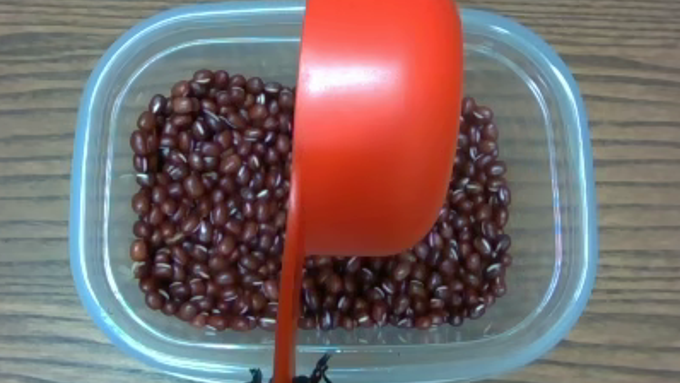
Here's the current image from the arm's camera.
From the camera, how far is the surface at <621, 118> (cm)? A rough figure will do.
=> 26 centimetres
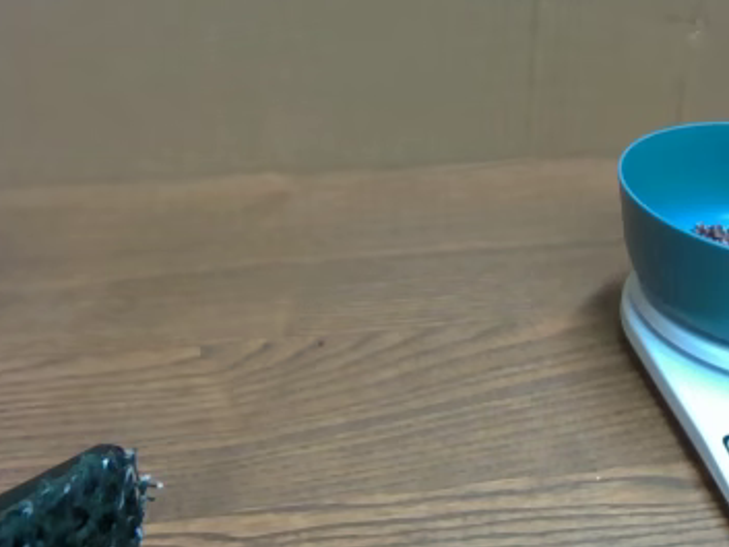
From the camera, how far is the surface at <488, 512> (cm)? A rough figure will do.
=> 29 centimetres
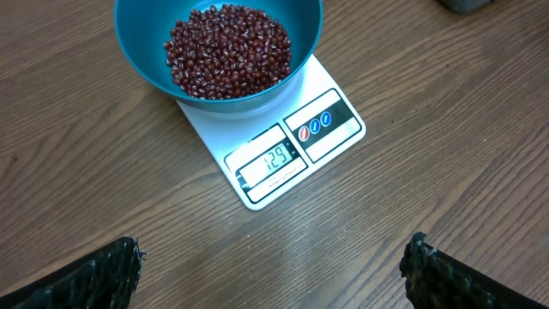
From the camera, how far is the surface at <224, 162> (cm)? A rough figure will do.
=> 28 centimetres
